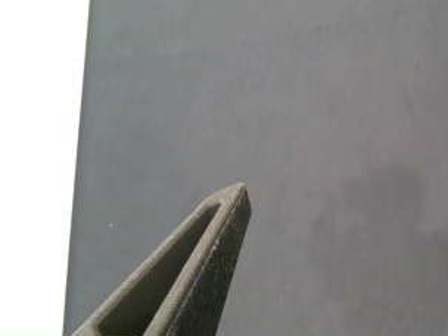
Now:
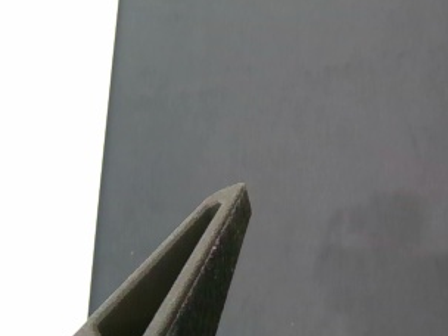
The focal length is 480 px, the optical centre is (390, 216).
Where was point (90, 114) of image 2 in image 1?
[64, 78]
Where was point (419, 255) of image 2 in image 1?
[415, 227]
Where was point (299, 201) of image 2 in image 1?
[288, 170]
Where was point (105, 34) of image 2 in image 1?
out of view
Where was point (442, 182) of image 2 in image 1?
[440, 149]
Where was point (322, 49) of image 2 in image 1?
[311, 7]
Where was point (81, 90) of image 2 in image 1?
[54, 52]
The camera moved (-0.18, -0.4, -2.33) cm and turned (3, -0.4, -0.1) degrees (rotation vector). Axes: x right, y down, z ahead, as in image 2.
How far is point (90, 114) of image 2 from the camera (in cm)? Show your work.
In image 1: (64, 78)
Lens distortion: small
Without the rotation = (64, 78) rotated by (-3, 0.4, 0.1) degrees = (73, 105)
Parallax in x = 73 - 90 = -17 px
Pixels from centre = 73 - 390 = -317 px
Depth = (focal length × move right - pixels from centre × move ahead) / parallax = (480 × (-0.18) - (-317) × (-2.33)) / (-17) = (-86.4 - 738.61) / (-17) = -825.01 / (-17) = 48.5 cm
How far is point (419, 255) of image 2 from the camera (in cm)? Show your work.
In image 1: (415, 227)
Lens distortion: small
Without the rotation = (415, 227) rotated by (-3, 0.4, 0.1) degrees = (418, 252)
Parallax in y = 252 - 255 = -3 px, too small to triangulate
Depth ≈ 39.3 cm
